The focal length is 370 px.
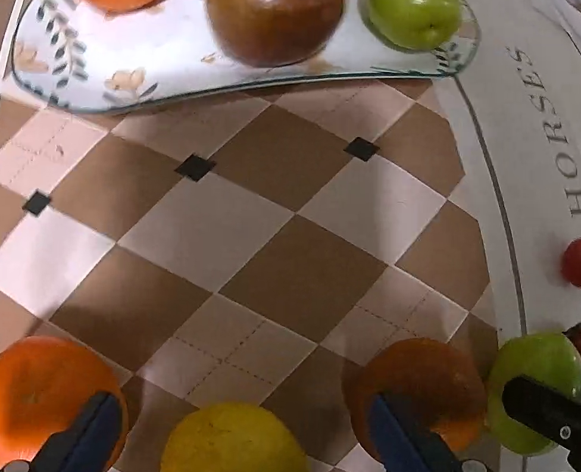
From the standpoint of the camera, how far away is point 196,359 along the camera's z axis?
5.94 inches

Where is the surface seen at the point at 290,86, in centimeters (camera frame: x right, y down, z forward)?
(0.2, -8.2, 18.8)

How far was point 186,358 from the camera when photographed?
0.493 feet

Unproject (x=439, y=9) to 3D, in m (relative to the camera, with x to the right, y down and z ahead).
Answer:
(0.082, -0.123, 0.156)

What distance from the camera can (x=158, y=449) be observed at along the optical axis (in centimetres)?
13.8

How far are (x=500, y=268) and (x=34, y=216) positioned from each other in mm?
253

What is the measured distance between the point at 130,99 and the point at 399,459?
18.6cm

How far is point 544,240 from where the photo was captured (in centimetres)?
19.3

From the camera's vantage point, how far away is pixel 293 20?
0.14 m

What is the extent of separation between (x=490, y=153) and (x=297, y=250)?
0.457 ft

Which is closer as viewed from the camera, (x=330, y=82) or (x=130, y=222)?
(x=130, y=222)

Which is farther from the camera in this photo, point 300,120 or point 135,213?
point 300,120

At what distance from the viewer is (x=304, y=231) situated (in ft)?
0.56

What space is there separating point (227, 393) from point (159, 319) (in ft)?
0.15

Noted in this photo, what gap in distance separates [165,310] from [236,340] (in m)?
0.04

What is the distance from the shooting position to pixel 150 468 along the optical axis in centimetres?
13.6

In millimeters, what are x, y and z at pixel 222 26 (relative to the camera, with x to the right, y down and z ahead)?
(-27, -96, 144)

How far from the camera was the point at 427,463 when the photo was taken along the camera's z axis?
0.07 metres

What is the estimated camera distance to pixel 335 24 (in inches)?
6.24

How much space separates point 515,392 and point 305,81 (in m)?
0.17
